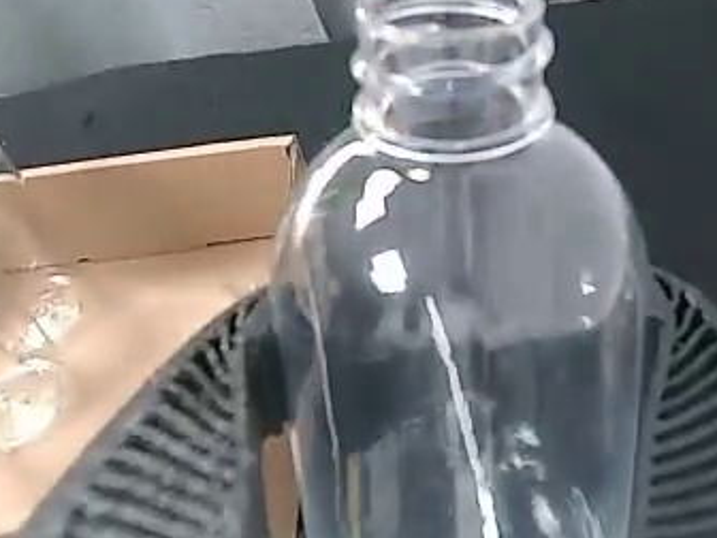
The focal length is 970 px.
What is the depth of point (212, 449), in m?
0.096
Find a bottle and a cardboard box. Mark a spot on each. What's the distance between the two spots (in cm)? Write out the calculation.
Bottle: pixel (461, 282), depth ≈ 10.2 cm
Cardboard box: pixel (163, 235), depth ≈ 40.0 cm
Difference in the image plane ≈ 13.3 cm
Depth difference = 40.0 - 10.2 = 29.8 cm
Total distance = √(difference in the image plane² + depth difference²) = √(13.3² + 29.8²) = 32.6 cm
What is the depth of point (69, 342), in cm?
38.3
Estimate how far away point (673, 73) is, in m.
0.423
